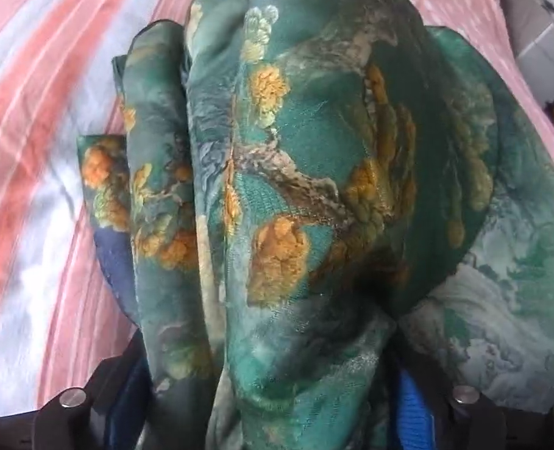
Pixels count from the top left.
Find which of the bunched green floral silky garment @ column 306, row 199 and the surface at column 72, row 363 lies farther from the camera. the surface at column 72, row 363
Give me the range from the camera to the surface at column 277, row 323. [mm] around 78 mm
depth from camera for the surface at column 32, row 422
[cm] around 6.5 cm
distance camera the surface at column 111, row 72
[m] around 0.237 m
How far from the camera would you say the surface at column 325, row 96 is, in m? around 0.084 m
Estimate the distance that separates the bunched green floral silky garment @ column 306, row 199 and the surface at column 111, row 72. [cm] around 22.5 cm
